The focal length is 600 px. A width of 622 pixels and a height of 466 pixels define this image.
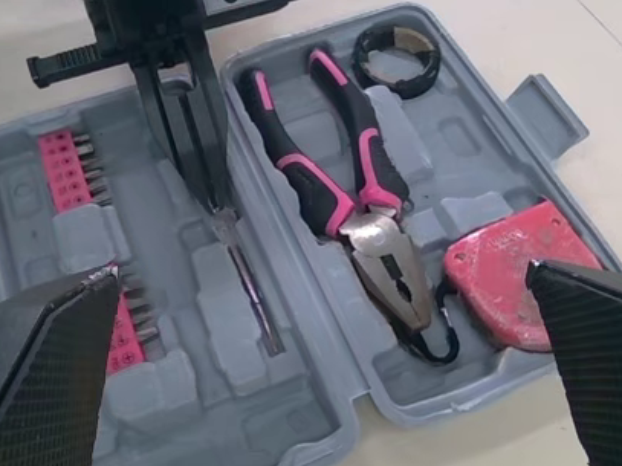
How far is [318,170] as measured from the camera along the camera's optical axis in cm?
27.4

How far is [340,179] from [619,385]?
0.208 metres

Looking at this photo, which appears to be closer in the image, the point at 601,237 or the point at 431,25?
the point at 601,237

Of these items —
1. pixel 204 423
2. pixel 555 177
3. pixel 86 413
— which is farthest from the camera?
pixel 555 177

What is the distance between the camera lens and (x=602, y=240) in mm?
263

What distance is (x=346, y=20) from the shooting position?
12.46 inches

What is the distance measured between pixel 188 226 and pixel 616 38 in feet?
0.868

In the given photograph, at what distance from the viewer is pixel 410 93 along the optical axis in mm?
309

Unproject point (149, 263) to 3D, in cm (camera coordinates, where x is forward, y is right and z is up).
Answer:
(25.7, -7.0, -1.3)

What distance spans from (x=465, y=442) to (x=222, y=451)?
93 mm

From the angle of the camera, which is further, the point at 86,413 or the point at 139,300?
the point at 139,300

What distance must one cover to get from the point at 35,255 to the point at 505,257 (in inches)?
7.95

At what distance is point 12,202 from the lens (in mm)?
271

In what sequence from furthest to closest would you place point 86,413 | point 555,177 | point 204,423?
point 555,177 → point 204,423 → point 86,413

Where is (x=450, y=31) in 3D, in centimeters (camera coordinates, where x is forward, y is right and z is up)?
(34.7, 7.7, 11.3)

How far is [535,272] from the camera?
10.3 cm

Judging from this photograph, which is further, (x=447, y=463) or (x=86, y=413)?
(x=447, y=463)

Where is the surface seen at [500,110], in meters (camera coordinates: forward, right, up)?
(0.299, 0.090, 0.059)

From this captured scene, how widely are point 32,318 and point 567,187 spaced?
27.6cm

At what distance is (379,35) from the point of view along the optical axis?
32.0 centimetres

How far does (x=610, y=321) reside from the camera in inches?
3.21

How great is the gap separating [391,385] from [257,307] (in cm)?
6.1

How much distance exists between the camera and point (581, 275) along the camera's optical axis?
0.091 meters
